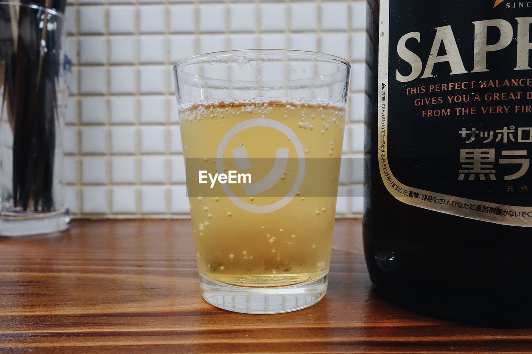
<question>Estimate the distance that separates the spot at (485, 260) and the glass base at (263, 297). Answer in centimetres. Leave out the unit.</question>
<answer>7.4</answer>
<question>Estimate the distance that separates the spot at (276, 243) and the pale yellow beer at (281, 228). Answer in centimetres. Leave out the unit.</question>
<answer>0.5</answer>
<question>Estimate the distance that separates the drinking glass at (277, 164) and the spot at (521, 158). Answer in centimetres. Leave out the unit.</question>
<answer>7.8</answer>
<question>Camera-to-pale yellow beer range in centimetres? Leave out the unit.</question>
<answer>19.7</answer>
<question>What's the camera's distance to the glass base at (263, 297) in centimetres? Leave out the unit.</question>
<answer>19.7</answer>
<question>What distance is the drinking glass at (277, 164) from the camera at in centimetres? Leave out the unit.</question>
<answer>19.6</answer>
